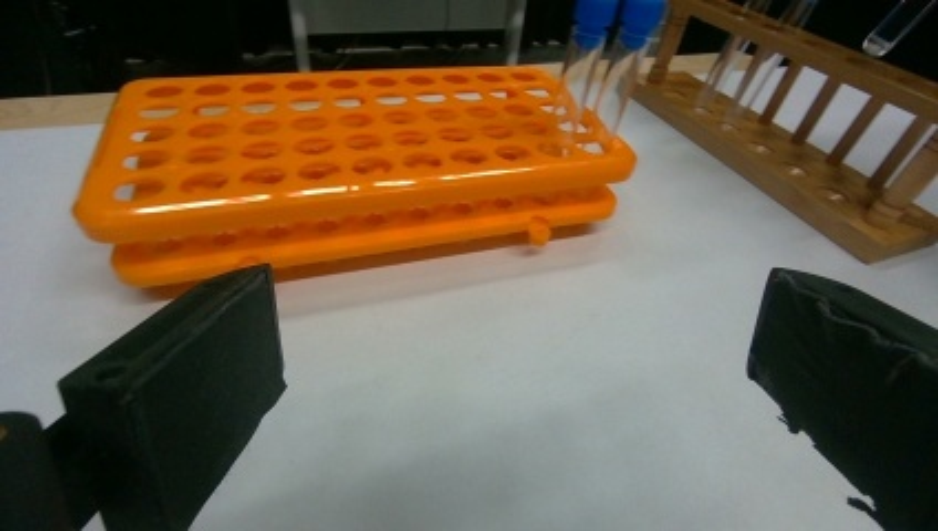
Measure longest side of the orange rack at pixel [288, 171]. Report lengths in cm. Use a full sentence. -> The real-world length of the orange rack at pixel [288, 171] comes to approximately 24 cm.
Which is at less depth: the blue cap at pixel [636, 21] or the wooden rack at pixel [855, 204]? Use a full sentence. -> Comparing how far the blue cap at pixel [636, 21] and the wooden rack at pixel [855, 204] are from the camera, the nearer is the blue cap.
